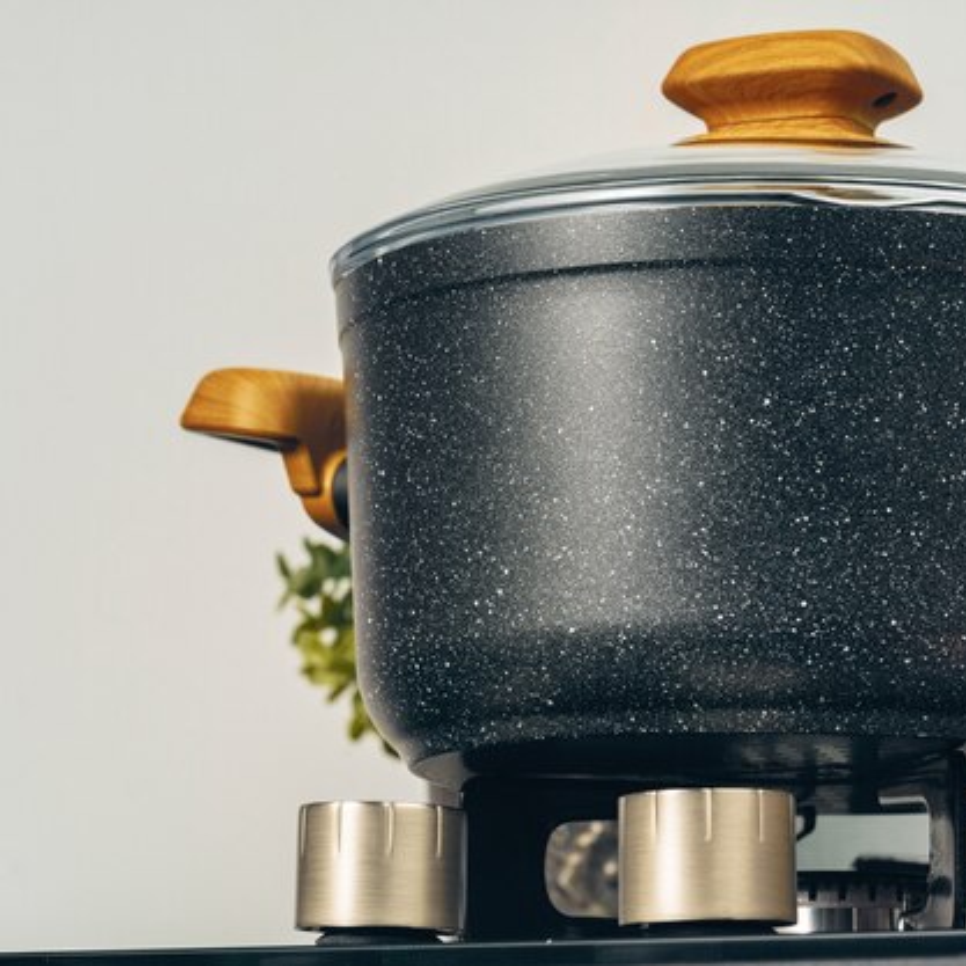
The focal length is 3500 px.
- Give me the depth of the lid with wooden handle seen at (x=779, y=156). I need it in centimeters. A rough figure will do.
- Along the camera's viewing axis, the lid with wooden handle seen at (x=779, y=156) is 98 centimeters out.
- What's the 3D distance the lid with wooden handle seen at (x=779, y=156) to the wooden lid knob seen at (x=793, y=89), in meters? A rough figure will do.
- The distance from the lid with wooden handle seen at (x=779, y=156) to the wooden lid knob seen at (x=793, y=89) is 0.05 meters.
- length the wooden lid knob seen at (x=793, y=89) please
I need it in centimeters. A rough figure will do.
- Measured along its longest side, the wooden lid knob seen at (x=793, y=89) is about 7 centimeters.
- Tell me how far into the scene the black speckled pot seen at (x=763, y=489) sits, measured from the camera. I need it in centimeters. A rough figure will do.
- Seen from the camera, the black speckled pot seen at (x=763, y=489) lies at a depth of 91 centimeters.
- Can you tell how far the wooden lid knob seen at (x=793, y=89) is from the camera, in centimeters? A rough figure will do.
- The wooden lid knob seen at (x=793, y=89) has a depth from the camera of 102 centimeters.
